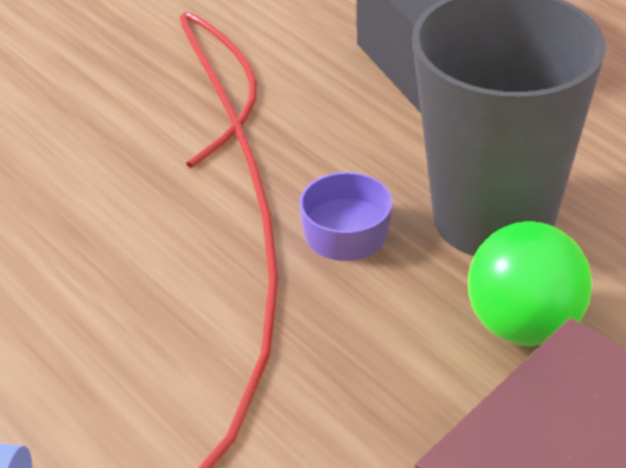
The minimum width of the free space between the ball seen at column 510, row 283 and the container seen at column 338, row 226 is 0.053 m.
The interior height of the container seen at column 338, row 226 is 0.015 m.
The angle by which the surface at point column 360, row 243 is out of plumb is 5 deg.
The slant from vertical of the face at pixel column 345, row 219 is 90 deg.
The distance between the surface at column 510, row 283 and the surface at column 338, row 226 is 0.114 m.
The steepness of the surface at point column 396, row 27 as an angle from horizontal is 90 deg.
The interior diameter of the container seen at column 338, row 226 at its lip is 0.041 m.
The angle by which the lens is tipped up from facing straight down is 48 deg.
